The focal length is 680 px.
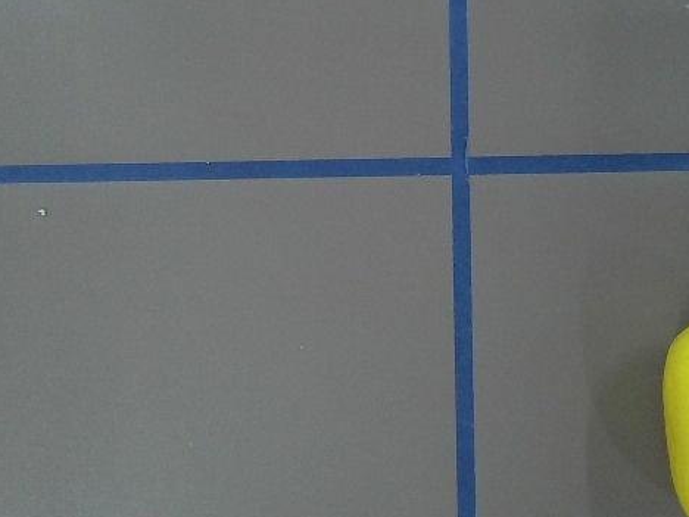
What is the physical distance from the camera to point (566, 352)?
37.5cm

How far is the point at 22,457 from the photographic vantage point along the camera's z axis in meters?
0.392

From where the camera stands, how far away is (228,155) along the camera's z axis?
0.377 m

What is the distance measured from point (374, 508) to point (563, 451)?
0.108 meters

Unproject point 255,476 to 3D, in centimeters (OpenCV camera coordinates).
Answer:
(-4.9, 12.1, 38.6)

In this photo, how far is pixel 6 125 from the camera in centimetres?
38.1

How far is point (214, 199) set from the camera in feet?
1.241

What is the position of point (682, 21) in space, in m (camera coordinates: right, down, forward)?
(0.182, -0.128, 0.361)

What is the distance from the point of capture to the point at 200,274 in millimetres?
381

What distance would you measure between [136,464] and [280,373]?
96 millimetres

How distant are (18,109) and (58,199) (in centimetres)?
5.5

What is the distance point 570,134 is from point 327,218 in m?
0.140

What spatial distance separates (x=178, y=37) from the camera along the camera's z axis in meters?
0.374

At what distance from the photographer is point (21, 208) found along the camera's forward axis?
0.384 meters

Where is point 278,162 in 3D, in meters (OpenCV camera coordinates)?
(-0.036, -0.053, 0.376)

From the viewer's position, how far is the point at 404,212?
374 millimetres

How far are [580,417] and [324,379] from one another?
0.141 metres

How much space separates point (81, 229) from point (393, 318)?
0.594 ft
